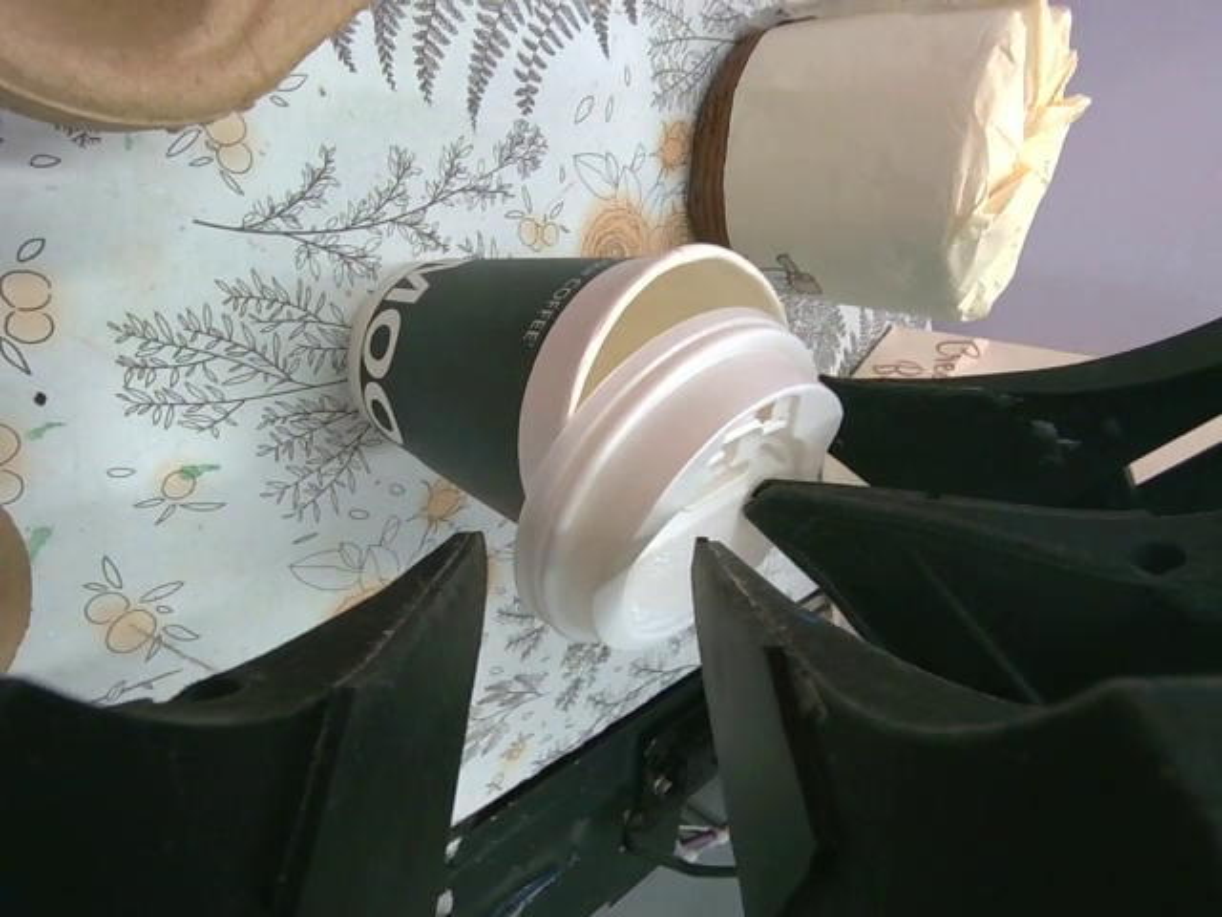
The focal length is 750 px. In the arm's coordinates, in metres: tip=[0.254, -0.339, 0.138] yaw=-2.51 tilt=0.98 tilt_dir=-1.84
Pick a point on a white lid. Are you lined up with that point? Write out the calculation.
White lid: pixel (718, 405)
Where the gripper would land, going straight down: (589, 555)
Gap right in the picture ~ 0.021 m
Gap up in the picture ~ 0.029 m
Picture right, in the arm's axes = (cos(yaw), sin(yaw)) = (cos(-2.51), sin(-2.51)) = (-0.807, -0.590)
Picture up, in the arm's axes = (-sin(yaw), cos(yaw)) = (0.590, -0.807)
Move = gap right * picture right + gap up * picture up = 0.021 * (-0.807, -0.590) + 0.029 * (0.590, -0.807) = (0.000, -0.036) m
New position = tip + move = (0.254, -0.339) + (0.000, -0.036) = (0.254, -0.375) m
Length of the move = sqrt(0.000**2 + (-0.036)**2) = 0.036 m
Lined up (within 0.02 m)? 0.036 >= 0.02, so no
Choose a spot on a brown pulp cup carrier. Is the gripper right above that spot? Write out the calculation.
Brown pulp cup carrier: pixel (121, 65)
Where the gripper would land, going straight down: (589, 555)
Gap right in the picture ~ -0.053 m
Gap up in the picture ~ 0.086 m
Picture right, in the arm's axes = (cos(yaw), sin(yaw)) = (cos(-2.51), sin(-2.51)) = (-0.807, -0.590)
Picture up, in the arm's axes = (-sin(yaw), cos(yaw)) = (0.590, -0.807)
Move = gap right * picture right + gap up * picture up = -0.053 * (-0.807, -0.590) + 0.086 * (0.590, -0.807) = (0.094, -0.038) m
New position = tip + move = (0.254, -0.339) + (0.094, -0.038) = (0.348, -0.377) m
Length of the move = sqrt(0.094**2 + (-0.038)**2) = 0.101 m
Lined up (within 0.02 m)? 0.101 >= 0.02, so no
